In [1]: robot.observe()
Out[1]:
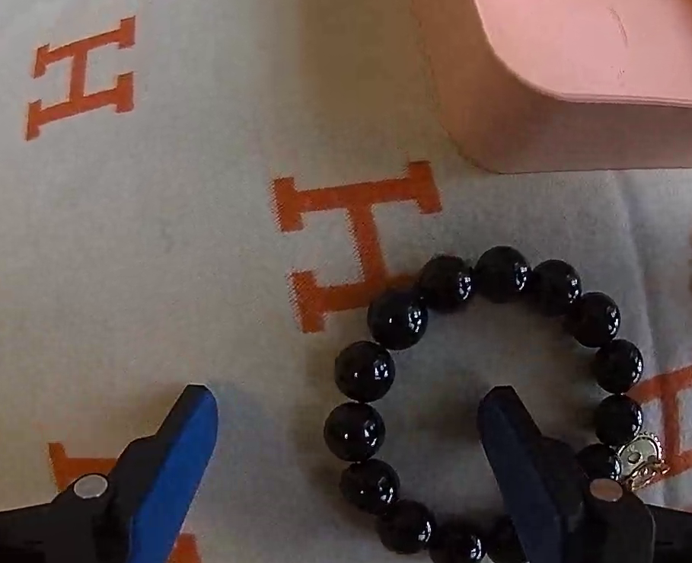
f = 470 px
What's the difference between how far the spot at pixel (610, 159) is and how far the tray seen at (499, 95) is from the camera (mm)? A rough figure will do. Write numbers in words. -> twenty-seven millimetres
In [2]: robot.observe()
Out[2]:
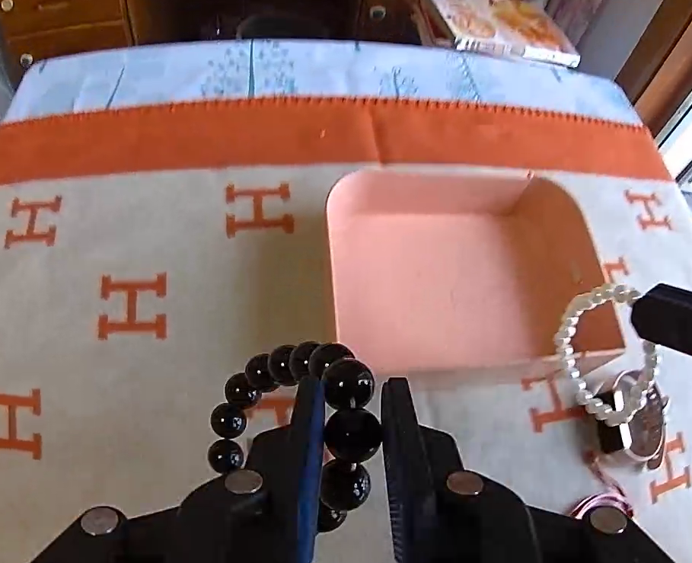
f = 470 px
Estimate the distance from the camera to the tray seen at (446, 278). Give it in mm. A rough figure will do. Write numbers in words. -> three hundred nine millimetres
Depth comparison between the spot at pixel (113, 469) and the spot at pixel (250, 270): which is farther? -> the spot at pixel (250, 270)
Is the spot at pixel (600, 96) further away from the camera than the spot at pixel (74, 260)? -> yes
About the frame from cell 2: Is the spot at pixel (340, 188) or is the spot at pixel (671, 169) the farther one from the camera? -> the spot at pixel (671, 169)
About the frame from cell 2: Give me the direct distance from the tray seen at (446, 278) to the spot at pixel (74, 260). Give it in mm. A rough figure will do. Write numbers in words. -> two hundred fifty-four millimetres
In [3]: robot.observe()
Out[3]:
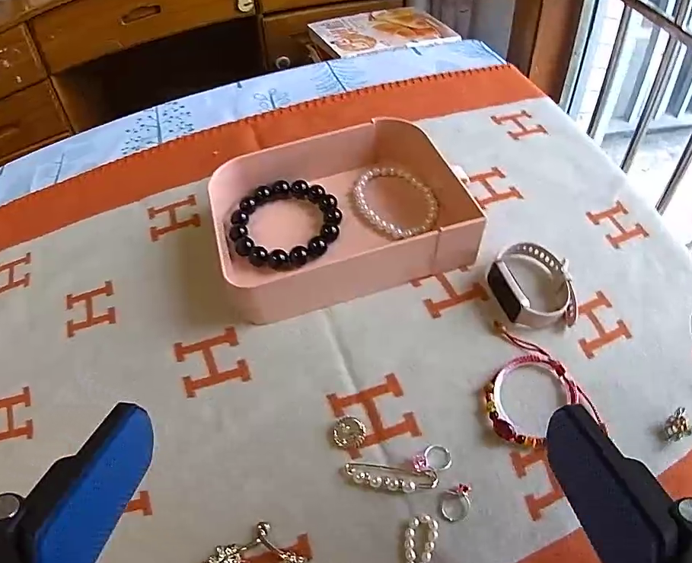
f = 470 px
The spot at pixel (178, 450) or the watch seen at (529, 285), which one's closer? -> the spot at pixel (178, 450)
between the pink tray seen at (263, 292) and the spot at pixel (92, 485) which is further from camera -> the pink tray seen at (263, 292)
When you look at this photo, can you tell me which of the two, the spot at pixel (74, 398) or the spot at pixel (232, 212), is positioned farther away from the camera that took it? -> the spot at pixel (232, 212)
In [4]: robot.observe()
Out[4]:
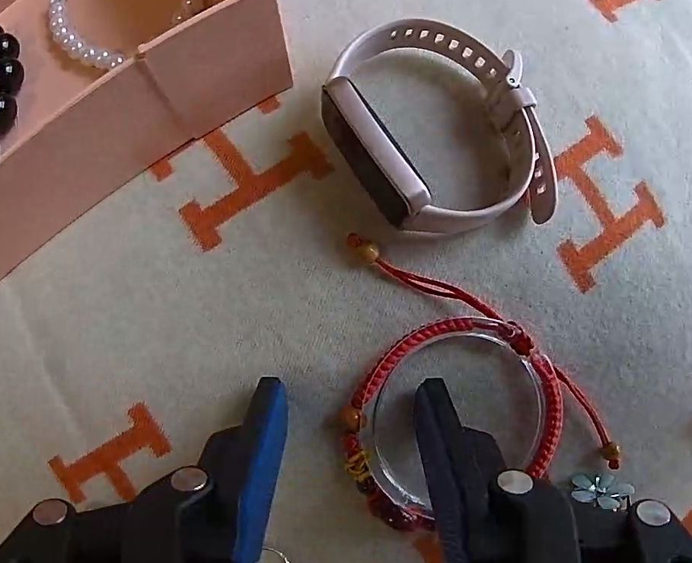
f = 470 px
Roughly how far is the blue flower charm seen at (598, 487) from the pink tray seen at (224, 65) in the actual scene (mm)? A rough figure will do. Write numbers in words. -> one hundred sixty-two millimetres
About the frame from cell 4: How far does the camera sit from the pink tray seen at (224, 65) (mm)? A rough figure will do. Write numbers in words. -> one hundred ten millimetres
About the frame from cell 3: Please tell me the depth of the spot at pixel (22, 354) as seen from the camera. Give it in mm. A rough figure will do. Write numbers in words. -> three hundred nine millimetres
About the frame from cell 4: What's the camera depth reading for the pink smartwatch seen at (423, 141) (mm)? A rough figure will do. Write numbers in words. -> one hundred thirty-six millimetres
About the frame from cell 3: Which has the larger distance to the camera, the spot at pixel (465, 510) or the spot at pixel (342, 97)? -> the spot at pixel (342, 97)
